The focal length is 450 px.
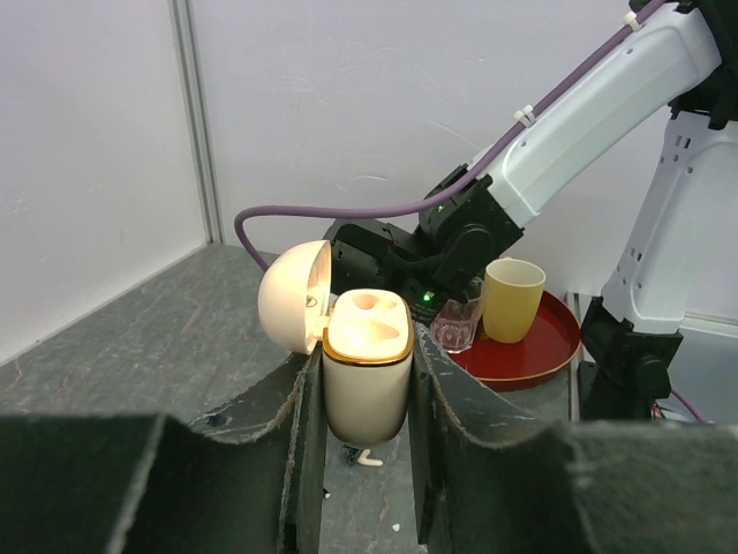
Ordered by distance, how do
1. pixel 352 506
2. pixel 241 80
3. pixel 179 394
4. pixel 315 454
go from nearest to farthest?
pixel 315 454 → pixel 352 506 → pixel 179 394 → pixel 241 80

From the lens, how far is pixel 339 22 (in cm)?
72.1

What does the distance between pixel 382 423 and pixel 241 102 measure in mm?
852

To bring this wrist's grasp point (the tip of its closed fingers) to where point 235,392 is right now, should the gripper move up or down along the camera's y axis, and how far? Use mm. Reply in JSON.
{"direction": "down", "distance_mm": 121}

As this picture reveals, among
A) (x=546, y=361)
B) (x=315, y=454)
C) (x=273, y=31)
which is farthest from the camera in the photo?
(x=273, y=31)

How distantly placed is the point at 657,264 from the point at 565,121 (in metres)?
0.169

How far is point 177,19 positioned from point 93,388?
63.7 cm

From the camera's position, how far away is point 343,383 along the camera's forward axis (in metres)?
0.106

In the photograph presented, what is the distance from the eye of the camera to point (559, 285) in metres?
0.795

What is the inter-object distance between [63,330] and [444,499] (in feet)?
2.472

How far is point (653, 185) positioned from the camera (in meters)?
0.402

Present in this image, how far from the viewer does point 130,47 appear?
0.718 meters

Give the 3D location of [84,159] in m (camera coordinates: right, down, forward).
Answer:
(-0.443, -0.181, 0.681)

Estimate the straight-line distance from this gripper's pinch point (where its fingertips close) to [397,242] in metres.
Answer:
0.224

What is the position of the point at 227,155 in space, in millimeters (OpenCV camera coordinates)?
(-295, -246, 897)

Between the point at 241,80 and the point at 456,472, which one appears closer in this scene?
the point at 456,472

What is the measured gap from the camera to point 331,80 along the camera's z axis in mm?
765

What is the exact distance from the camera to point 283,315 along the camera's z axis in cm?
10.6

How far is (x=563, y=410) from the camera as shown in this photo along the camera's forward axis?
53.9 centimetres

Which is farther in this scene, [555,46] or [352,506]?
[555,46]

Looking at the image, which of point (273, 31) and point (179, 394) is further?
point (273, 31)

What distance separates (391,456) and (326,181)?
53.8 cm

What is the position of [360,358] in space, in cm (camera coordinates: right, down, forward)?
(-0.4, 1.8, 10.4)

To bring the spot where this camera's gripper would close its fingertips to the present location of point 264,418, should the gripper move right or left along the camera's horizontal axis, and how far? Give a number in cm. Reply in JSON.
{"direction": "left", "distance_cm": 1.7}

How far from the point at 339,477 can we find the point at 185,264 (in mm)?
567

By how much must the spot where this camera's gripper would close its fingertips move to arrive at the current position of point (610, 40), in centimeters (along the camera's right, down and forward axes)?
(17.6, -19.5, 18.3)

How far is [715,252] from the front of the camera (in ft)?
2.206
